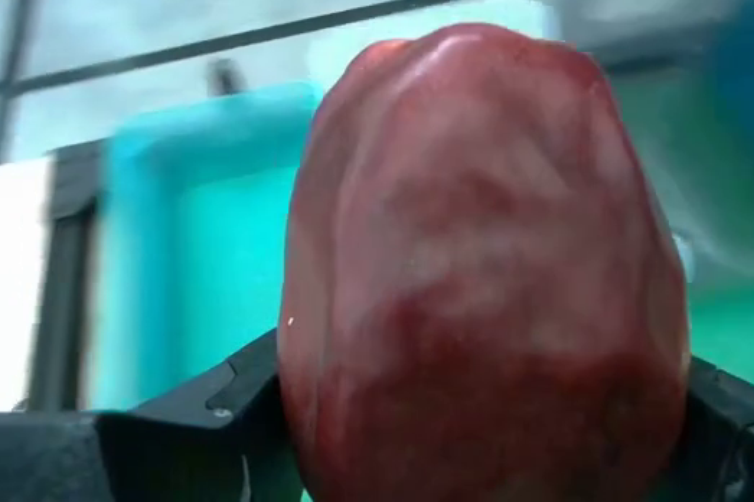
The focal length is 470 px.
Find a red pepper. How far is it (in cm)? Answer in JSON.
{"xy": [486, 257], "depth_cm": 6.0}
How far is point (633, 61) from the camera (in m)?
0.337
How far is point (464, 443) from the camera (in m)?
0.061
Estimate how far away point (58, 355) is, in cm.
27.7
